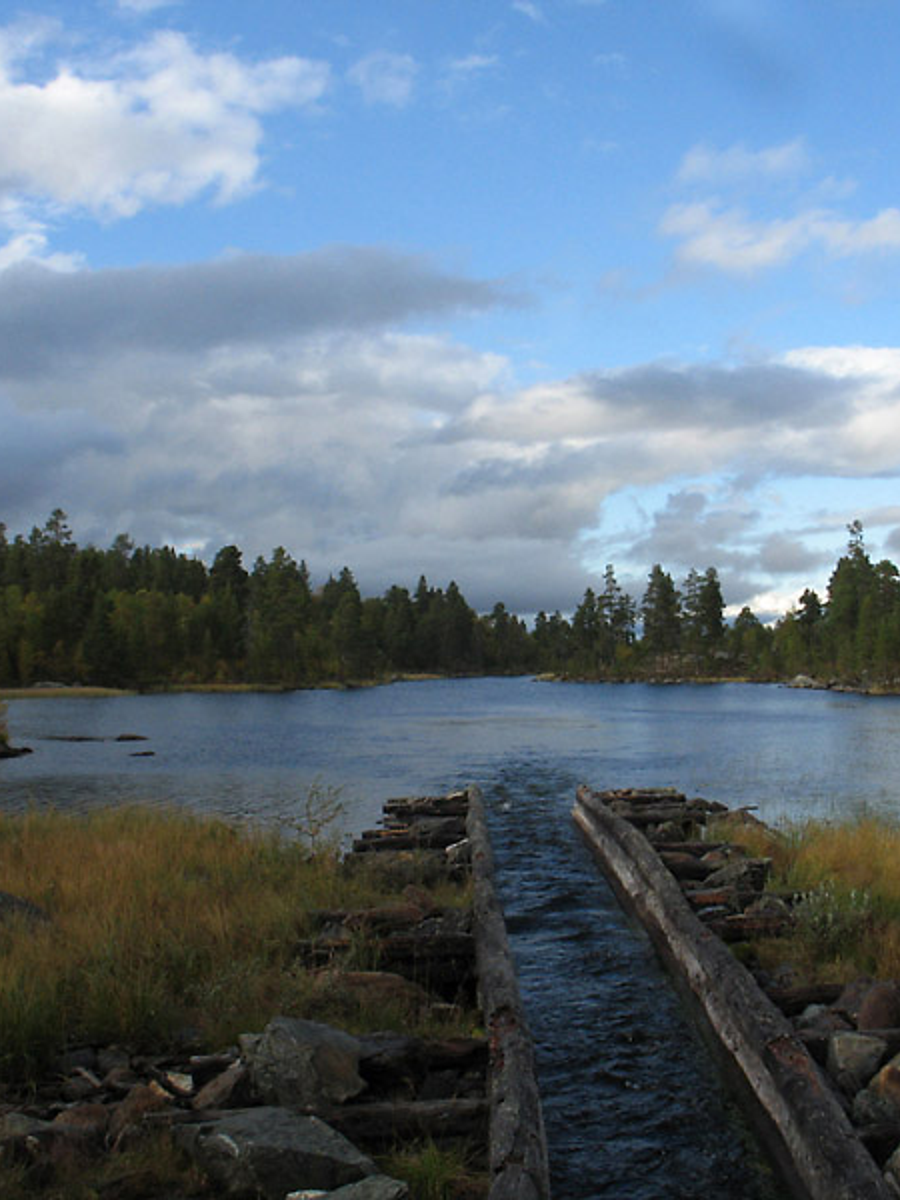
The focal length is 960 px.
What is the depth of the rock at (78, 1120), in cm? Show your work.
Opposite edges: (54, 1117), (109, 1124)
Physical span ≈ 34.1 cm
Span in the image = √((109 − 54)² + (1124 − 1117)²) = 55 px
Depth = focal length × physical span / span in the image = 960 × 34.1 / 55 = 595.2 cm
